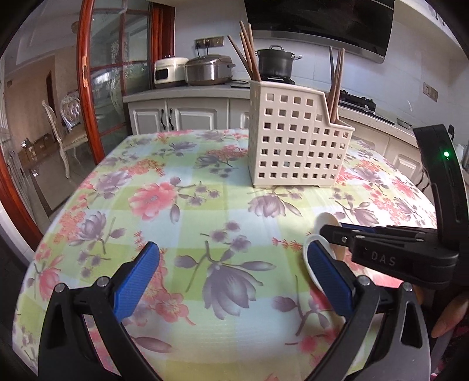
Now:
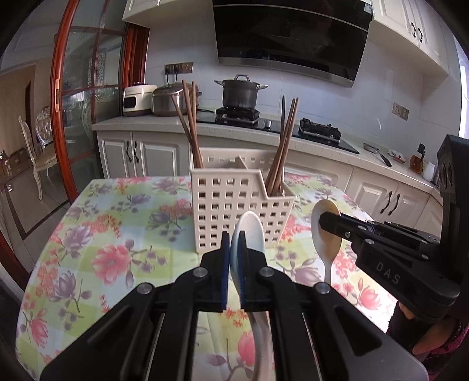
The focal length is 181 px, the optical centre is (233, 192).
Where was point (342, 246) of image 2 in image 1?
[391, 197]
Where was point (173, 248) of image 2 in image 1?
[225, 183]
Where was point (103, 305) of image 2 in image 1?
[137, 243]
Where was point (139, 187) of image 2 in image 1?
[182, 137]
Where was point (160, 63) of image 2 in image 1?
[189, 38]
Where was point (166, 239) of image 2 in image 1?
[217, 175]
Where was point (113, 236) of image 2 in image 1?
[155, 176]
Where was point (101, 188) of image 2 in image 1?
[139, 141]
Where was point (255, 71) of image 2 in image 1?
[287, 43]
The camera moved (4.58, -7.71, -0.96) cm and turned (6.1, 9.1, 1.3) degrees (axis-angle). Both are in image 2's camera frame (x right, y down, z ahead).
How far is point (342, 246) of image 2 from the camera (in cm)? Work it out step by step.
Match in image 1: (391, 197)
Lens distortion: too large to triangulate
Depth ≈ 31.2 cm
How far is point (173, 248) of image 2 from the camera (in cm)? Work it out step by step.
Match in image 1: (225, 183)
Lens distortion: too large to triangulate
Depth ≈ 28.0 cm
